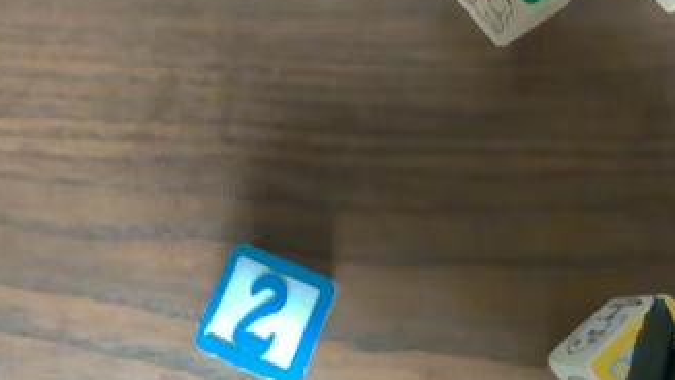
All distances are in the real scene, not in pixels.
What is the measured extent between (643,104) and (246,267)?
145 mm

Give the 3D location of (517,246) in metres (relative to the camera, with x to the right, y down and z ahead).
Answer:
(0.056, 0.018, 0.217)

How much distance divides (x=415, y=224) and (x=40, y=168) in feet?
0.403

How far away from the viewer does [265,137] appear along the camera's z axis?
0.218m

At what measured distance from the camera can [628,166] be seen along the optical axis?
0.226m

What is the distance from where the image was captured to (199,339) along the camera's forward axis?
6.87 inches

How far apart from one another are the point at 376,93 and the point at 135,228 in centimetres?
9.0

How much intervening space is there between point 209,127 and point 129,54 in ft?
0.125

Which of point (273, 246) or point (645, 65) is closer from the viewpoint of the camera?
point (273, 246)

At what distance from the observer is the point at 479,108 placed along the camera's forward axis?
0.226 m

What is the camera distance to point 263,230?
0.212 metres

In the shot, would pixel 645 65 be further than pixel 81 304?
Yes

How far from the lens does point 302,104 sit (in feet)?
0.728

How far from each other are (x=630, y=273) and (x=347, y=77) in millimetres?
109

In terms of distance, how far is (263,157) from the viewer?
0.217 metres

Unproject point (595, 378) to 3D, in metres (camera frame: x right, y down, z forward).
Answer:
(0.067, 0.050, 0.183)

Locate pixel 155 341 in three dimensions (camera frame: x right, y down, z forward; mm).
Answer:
(-56, 46, 202)

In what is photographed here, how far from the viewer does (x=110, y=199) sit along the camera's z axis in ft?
0.690

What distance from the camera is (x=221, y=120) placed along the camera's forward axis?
0.219m

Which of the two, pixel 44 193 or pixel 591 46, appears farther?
pixel 591 46

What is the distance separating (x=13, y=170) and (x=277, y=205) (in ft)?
0.285
